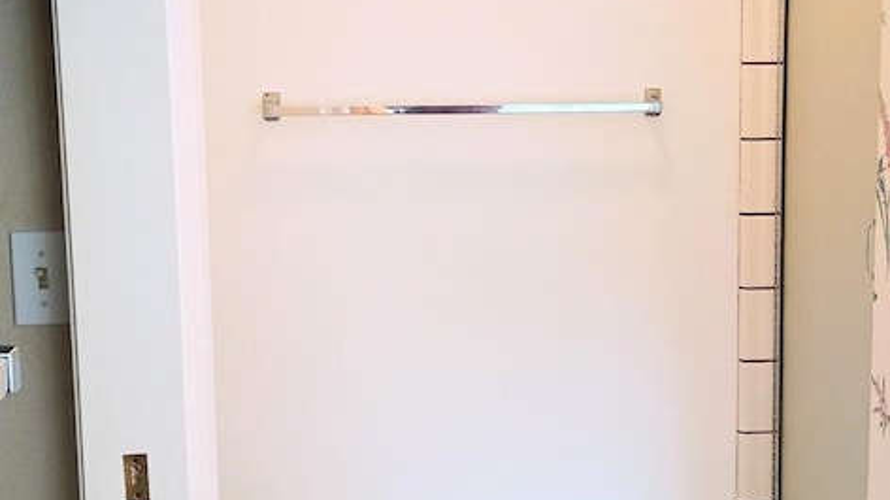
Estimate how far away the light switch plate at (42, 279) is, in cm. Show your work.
Endpoints: (36, 230), (41, 327)
True size ≈ 11.2 cm
Size in the image = sqrt((41 - 36)^2 + (327 - 230)^2) = 97 px
Focal length ≈ 1320 px
Depth = focal length * true size / size in the image = 1320 * 11.2 / 97 = 152.4 cm
